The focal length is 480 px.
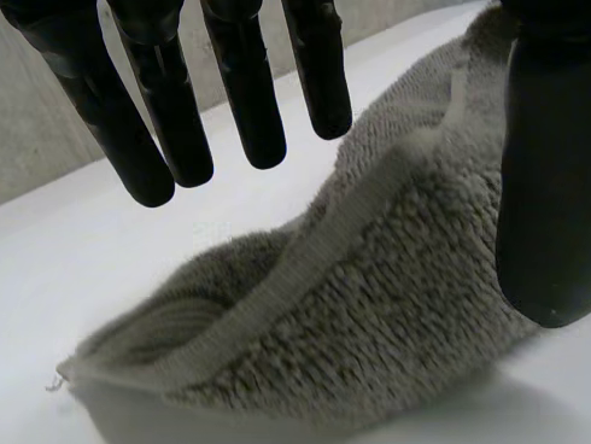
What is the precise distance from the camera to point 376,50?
0.694m

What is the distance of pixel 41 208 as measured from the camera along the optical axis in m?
0.484

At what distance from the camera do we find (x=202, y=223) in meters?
0.331

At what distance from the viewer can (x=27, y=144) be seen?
0.557 m

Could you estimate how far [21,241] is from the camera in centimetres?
41.2

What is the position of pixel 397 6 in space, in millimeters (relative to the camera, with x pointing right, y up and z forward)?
(180, 379, 843)

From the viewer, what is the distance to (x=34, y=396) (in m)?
0.214

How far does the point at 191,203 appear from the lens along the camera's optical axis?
14.65 inches

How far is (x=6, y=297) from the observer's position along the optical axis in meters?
0.321

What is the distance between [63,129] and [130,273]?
1.179 feet

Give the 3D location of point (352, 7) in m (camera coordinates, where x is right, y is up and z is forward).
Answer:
(0.094, 0.350, 0.787)

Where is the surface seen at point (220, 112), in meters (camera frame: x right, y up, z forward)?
(-0.099, 0.143, 0.632)

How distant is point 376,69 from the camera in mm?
587
